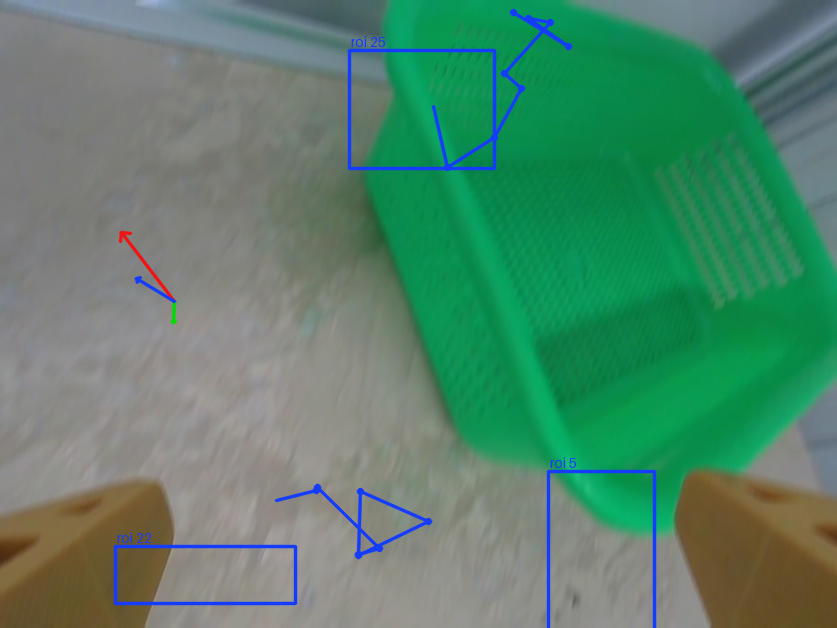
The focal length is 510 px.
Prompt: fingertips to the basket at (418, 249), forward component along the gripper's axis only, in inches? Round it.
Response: 7 inches

